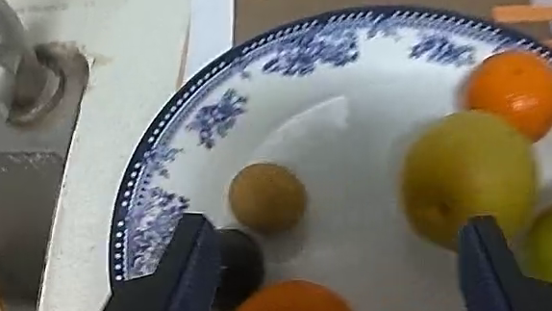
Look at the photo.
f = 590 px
If a push sent the dark plum sliding away from the yellow fruit seen at (468, 176), which direction would it head from the camera's viewpoint, right or left?
A. left
B. right
Answer: A. left
If a banner gradually covered the image from the top down, which of the small brown fruit seen at (265, 194) or the dark plum would be hidden first?
A. the dark plum
B. the small brown fruit
Answer: B. the small brown fruit
With a gradient filter shading the lower part of the frame, which of the dark plum or the yellow fruit seen at (468, 176) receives heavier shading?
A. the yellow fruit
B. the dark plum
Answer: B. the dark plum
To slide the dark plum until it touches the yellow fruit seen at (468, 176), which way, right or left, must the dark plum be pushed as seen in the image?
A. left
B. right
Answer: B. right
